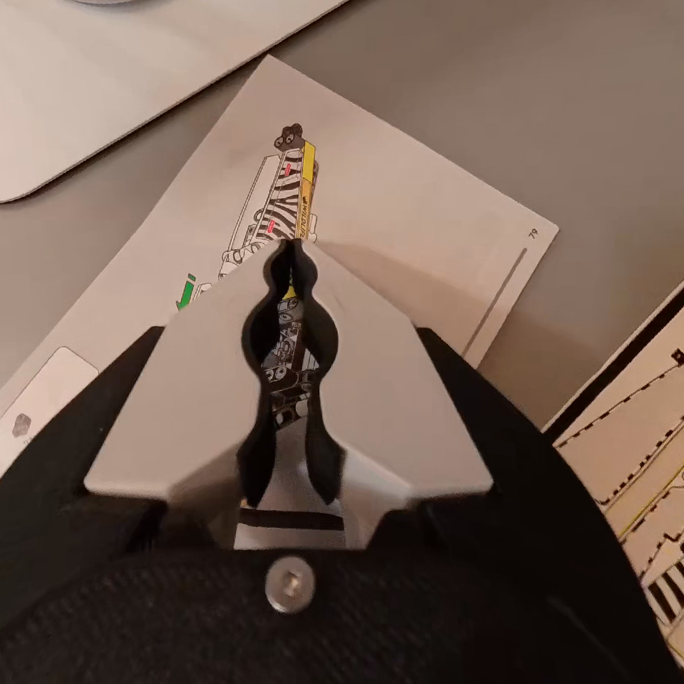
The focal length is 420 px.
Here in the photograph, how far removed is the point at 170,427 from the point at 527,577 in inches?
2.24

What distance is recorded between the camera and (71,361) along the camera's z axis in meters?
0.137

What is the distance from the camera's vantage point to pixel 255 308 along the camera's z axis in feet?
0.331

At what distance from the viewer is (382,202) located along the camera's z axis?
152 millimetres

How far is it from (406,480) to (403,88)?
0.485 ft

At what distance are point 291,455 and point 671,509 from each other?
0.410ft

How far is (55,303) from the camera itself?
14.1 cm

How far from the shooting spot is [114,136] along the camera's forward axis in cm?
14.1

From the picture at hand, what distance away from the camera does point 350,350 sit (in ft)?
0.305

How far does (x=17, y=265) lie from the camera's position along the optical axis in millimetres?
140

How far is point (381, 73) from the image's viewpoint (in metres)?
0.155

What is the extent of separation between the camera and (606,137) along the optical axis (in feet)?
0.531

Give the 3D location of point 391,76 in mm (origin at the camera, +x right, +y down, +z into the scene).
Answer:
(18, -104, 156)

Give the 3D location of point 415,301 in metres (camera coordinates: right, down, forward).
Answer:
(0.025, -0.016, 0.152)

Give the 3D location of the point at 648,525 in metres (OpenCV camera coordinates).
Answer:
(0.097, 0.057, 0.156)
